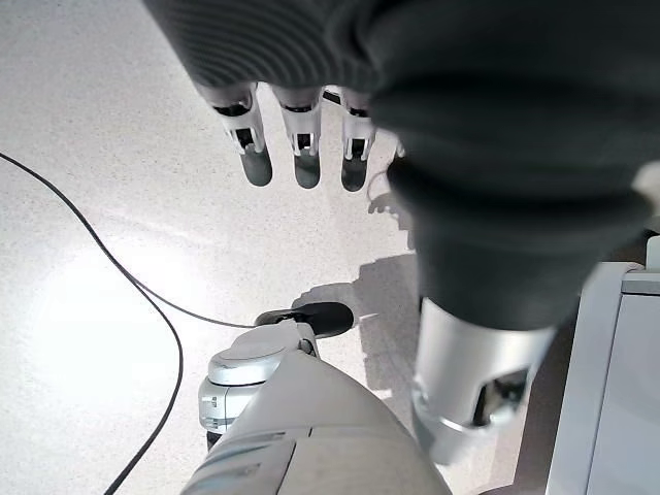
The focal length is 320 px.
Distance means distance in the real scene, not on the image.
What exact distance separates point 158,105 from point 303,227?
319 mm

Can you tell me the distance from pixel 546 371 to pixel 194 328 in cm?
69.6

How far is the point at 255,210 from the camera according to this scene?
22.77 inches

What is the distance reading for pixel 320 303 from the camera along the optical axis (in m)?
0.596

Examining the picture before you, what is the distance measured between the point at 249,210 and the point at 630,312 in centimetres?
66.3

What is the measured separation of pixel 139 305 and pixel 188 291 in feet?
0.252

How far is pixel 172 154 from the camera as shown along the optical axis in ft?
1.809

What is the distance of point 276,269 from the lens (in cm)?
58.2

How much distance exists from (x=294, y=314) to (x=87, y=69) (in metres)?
0.534

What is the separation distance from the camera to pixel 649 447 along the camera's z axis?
1.474 ft

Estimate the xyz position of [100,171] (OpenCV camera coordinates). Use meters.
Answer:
(-0.370, -0.165, 0.531)

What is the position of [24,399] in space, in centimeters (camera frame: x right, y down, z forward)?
(-47.3, 20.1, 50.4)

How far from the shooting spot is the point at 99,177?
53.1cm

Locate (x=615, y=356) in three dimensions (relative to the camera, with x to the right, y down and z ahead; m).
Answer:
(0.477, 0.139, 0.529)

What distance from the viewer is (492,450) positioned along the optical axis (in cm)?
65.5

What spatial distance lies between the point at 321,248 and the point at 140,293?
0.318 metres

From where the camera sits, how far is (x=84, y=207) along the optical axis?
1.724 feet

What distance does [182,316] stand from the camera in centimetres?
54.1
